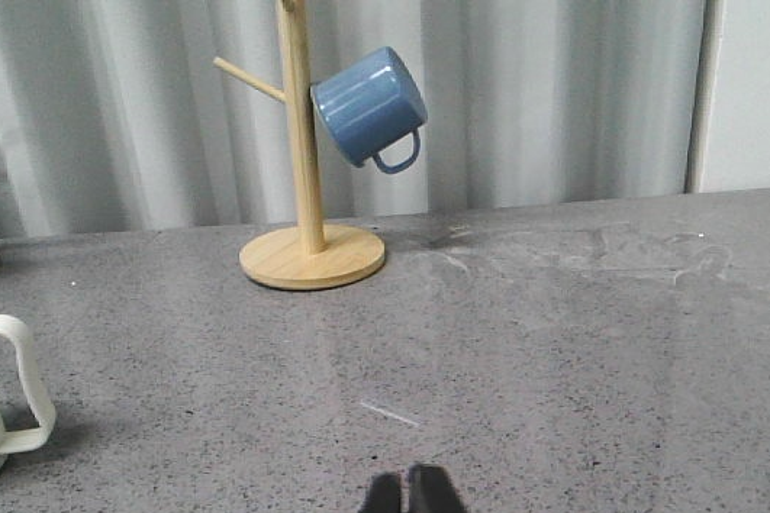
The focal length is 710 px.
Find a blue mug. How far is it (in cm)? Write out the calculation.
Location: (371, 105)
Opposite edges: (333, 141), (419, 93)
Span in pixels = √((419 − 333)² + (141 − 93)²) = 98 px
True span ≈ 8.0 cm
Distance = focal length × true span / span in pixels = 710 × 8.0 / 98 = 58.0 cm
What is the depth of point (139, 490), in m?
0.367
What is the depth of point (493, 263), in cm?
61.5
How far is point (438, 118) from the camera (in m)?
0.738
